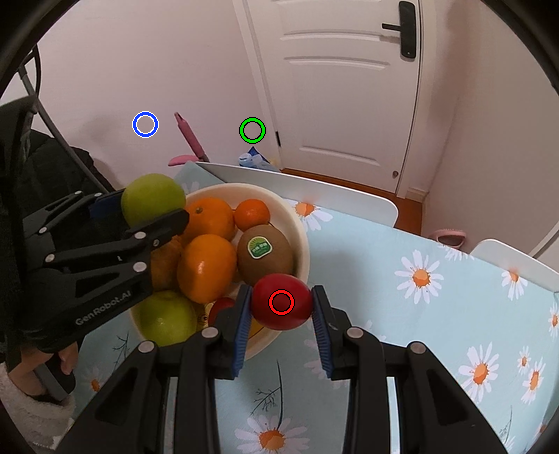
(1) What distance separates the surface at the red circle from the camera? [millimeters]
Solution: 101
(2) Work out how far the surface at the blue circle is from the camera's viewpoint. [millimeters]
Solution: 541
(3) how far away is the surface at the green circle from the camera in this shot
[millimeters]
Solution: 1070
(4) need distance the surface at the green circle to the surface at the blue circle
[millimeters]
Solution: 642
